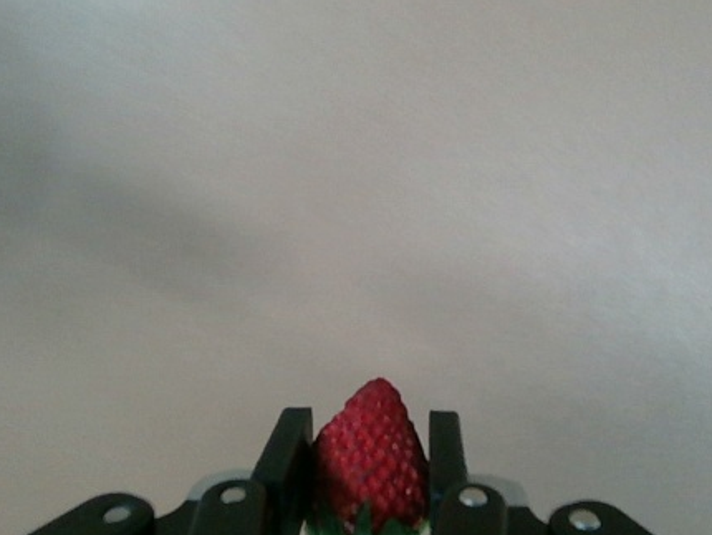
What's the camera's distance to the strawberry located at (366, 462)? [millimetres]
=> 139 millimetres
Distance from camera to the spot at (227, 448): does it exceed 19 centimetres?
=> yes
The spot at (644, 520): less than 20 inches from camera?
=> yes
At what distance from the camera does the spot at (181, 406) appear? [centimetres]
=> 31.5 centimetres
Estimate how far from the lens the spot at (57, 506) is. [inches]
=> 12.7 inches
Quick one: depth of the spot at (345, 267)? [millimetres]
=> 303 millimetres
